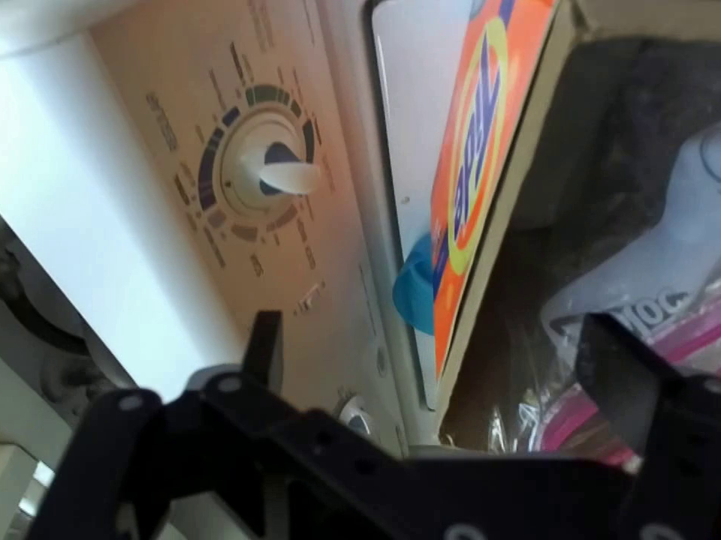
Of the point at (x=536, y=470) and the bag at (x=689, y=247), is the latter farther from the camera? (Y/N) Y
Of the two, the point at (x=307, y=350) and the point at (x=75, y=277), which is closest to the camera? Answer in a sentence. For the point at (x=307, y=350) versus the point at (x=75, y=277), closer to the camera is the point at (x=75, y=277).
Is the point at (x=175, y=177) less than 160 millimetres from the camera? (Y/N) N
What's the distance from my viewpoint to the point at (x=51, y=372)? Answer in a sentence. Seen from the camera, the point at (x=51, y=372) lies at a depth of 503 millimetres.
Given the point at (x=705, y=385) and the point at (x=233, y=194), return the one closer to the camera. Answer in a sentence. In the depth comparison of the point at (x=705, y=385) and the point at (x=233, y=194), the closer one is the point at (x=705, y=385).
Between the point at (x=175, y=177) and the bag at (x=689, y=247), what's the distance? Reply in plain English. Straight-line distance, the point at (x=175, y=177) to the bag at (x=689, y=247): 233 millimetres.
